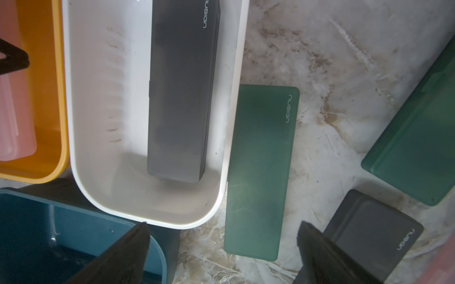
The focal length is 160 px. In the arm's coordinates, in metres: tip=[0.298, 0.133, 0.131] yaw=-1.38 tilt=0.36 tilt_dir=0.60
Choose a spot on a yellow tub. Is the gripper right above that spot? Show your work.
Yellow tub: pixel (37, 169)
Spot straight below the gripper: (237, 176)
Offset right in the picture ≈ -0.238 m
Offset up in the picture ≈ 0.005 m
Picture right, in the arm's axes = (cos(yaw), sin(yaw)) = (cos(-1.38), sin(-1.38)) = (0.190, -0.982)
Picture up, in the arm's axes = (-sin(yaw), cos(yaw)) = (0.982, 0.190)
Move = offset right * picture right + offset up * picture up = -0.238 * (0.190, -0.982) + 0.005 * (0.982, 0.190) = (-0.040, 0.235) m
Target = tip + move = (0.298, 0.133) + (-0.040, 0.235) = (0.258, 0.368) m
Length of the move = sqrt((-0.040)^2 + 0.235^2) = 0.238 m
Lined up (within 0.02 m)? 0.238 >= 0.02, so no
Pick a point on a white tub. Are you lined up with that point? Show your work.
White tub: pixel (106, 27)
Spot straight below the gripper: (237, 176)
Offset right in the picture ≈ -0.145 m
Offset up in the picture ≈ 0.156 m
Picture right, in the arm's axes = (cos(yaw), sin(yaw)) = (cos(-1.38), sin(-1.38)) = (0.190, -0.982)
Picture up, in the arm's axes = (-sin(yaw), cos(yaw)) = (0.982, 0.190)
Move = offset right * picture right + offset up * picture up = -0.145 * (0.190, -0.982) + 0.156 * (0.982, 0.190) = (0.126, 0.172) m
Target = tip + move = (0.298, 0.133) + (0.126, 0.172) = (0.424, 0.305) m
Length of the move = sqrt(0.126^2 + 0.172^2) = 0.213 m
Lined up (within 0.02 m)? 0.213 >= 0.02, so no
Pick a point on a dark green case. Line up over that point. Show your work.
Dark green case: pixel (267, 104)
Spot straight below the gripper: (237, 176)
Offset right in the picture ≈ 0.032 m
Offset up in the picture ≈ 0.076 m
Picture right, in the arm's axes = (cos(yaw), sin(yaw)) = (cos(-1.38), sin(-1.38)) = (0.190, -0.982)
Picture up, in the arm's axes = (-sin(yaw), cos(yaw)) = (0.982, 0.190)
Move = offset right * picture right + offset up * picture up = 0.032 * (0.190, -0.982) + 0.076 * (0.982, 0.190) = (0.081, -0.017) m
Target = tip + move = (0.298, 0.133) + (0.081, -0.017) = (0.379, 0.116) m
Length of the move = sqrt(0.081^2 + (-0.017)^2) = 0.083 m
Already lined up (within 0.02 m)? 0.083 >= 0.02, so no
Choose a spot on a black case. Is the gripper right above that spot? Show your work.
Black case: pixel (185, 22)
Spot straight below the gripper: (237, 176)
Offset right in the picture ≈ -0.055 m
Offset up in the picture ≈ 0.154 m
Picture right, in the arm's axes = (cos(yaw), sin(yaw)) = (cos(-1.38), sin(-1.38)) = (0.190, -0.982)
Picture up, in the arm's axes = (-sin(yaw), cos(yaw)) = (0.982, 0.190)
Move = offset right * picture right + offset up * picture up = -0.055 * (0.190, -0.982) + 0.154 * (0.982, 0.190) = (0.141, 0.083) m
Target = tip + move = (0.298, 0.133) + (0.141, 0.083) = (0.439, 0.216) m
Length of the move = sqrt(0.141^2 + 0.083^2) = 0.164 m
Lined up (within 0.02 m)? 0.164 >= 0.02, so no
